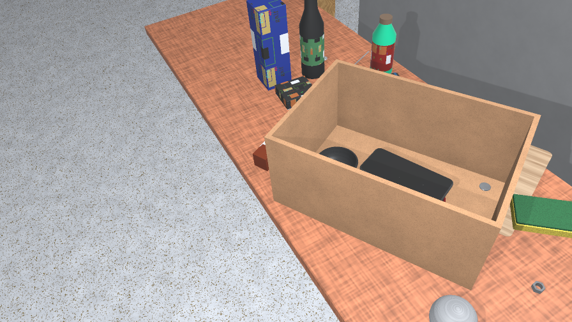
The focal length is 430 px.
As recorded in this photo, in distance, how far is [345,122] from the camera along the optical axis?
0.967 meters

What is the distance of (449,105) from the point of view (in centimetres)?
79.1

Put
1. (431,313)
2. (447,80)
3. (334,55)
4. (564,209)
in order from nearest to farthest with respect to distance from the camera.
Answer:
(431,313) → (564,209) → (334,55) → (447,80)

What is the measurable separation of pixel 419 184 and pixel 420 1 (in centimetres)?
91.8

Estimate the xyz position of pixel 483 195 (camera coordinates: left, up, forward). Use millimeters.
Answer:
(-374, -65, 820)

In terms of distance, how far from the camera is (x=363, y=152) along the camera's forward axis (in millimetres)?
921

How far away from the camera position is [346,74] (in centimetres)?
87.5

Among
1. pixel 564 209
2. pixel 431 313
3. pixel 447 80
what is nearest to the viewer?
pixel 431 313

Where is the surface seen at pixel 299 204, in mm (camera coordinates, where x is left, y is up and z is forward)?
(-26, -80, 808)

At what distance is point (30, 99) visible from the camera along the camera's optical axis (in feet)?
7.291

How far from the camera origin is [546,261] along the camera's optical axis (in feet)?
2.361

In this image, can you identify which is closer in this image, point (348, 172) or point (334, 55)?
point (348, 172)

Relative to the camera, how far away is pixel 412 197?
62.7cm

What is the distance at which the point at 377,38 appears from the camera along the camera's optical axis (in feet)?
3.407

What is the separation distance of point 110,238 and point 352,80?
1.137 metres

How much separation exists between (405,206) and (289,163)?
0.206 meters

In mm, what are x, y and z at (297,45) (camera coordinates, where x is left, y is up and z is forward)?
(-34, 329, 1239)

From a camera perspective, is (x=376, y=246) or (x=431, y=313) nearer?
(x=431, y=313)

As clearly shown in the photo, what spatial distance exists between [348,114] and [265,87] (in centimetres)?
26.5

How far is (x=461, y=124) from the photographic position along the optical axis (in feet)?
2.638

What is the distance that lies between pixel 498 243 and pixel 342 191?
293 millimetres

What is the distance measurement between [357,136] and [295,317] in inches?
25.97

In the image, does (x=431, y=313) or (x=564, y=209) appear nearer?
(x=431, y=313)
